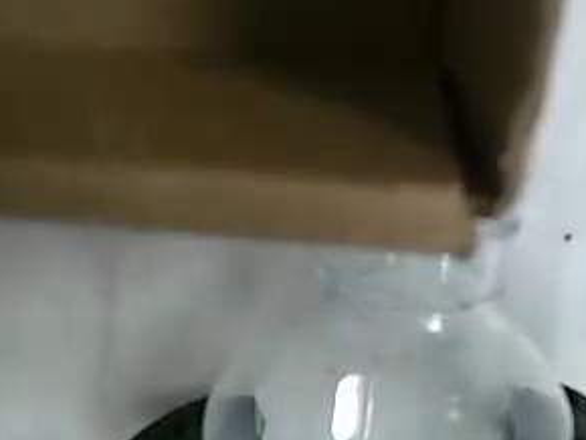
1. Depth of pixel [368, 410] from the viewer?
12.2 centimeters
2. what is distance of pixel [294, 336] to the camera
12.3 centimeters
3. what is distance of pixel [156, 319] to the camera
12.6 centimeters
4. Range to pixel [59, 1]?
11.7 centimeters
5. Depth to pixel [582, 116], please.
11.4 centimeters
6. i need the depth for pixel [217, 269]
12.4 centimeters
